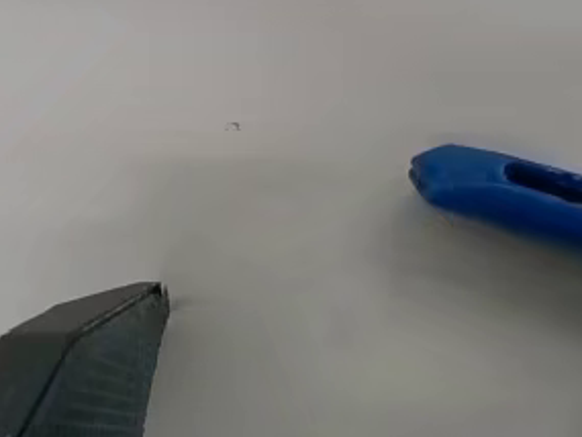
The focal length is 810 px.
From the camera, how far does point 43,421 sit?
0.07 metres

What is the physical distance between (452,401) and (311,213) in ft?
0.10

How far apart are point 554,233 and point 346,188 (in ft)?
0.09

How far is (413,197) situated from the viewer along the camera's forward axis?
4.18 inches

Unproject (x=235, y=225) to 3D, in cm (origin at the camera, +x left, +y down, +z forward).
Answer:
(0.7, 0.1, 10.8)

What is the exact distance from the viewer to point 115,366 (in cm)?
8.6

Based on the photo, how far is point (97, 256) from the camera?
0.11 metres

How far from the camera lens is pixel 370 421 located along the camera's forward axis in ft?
0.33

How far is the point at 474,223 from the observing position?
0.343 ft

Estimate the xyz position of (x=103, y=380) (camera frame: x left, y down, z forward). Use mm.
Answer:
(19, 16, 82)

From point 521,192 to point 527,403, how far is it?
0.03m

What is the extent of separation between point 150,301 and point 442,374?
3.7cm

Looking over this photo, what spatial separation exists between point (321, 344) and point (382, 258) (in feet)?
0.04

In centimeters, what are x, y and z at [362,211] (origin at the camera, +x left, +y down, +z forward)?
(-1.0, -0.1, 10.7)

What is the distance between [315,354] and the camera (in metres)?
0.10

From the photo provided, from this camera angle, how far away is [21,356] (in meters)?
0.07

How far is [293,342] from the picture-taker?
10.4 centimetres
